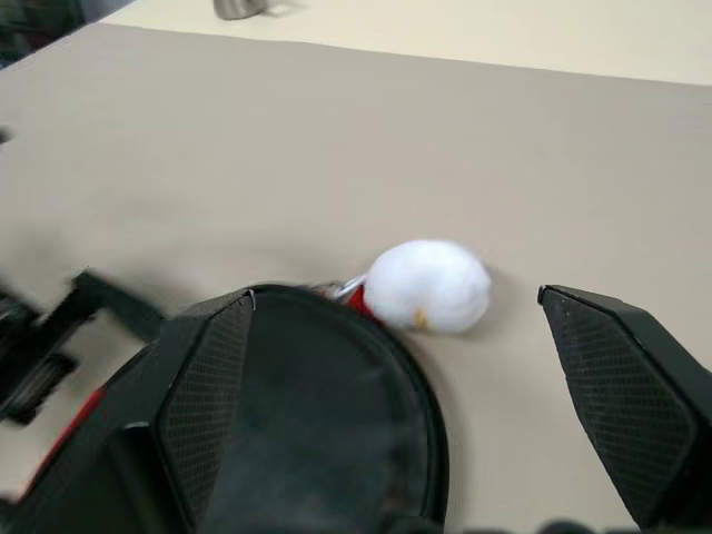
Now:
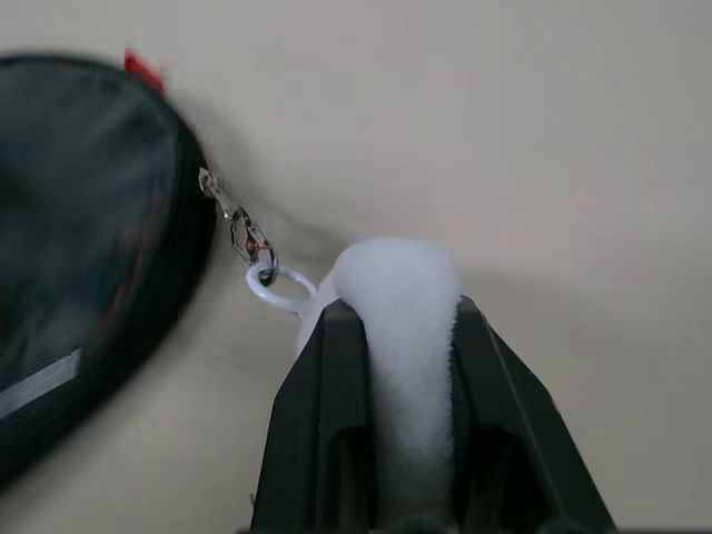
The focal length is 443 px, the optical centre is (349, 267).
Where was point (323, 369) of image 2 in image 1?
on the gripper
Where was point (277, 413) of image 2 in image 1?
on the gripper
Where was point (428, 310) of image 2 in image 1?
moved
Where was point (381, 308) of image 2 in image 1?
moved
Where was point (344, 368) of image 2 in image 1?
on the gripper
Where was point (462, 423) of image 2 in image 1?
on the gripper
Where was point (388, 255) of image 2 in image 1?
moved
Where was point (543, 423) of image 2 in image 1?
on the gripper
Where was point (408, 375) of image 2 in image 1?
out of view
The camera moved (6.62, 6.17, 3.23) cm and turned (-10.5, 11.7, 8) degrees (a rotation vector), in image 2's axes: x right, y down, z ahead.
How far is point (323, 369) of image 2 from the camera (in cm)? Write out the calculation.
Match in image 1: it moves with the camera, so can't triangulate
Depth by eye ≈ 6.3 cm
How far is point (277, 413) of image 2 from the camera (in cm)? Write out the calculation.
Match in image 1: it moves with the camera, so can't triangulate
Depth by eye ≈ 6.0 cm
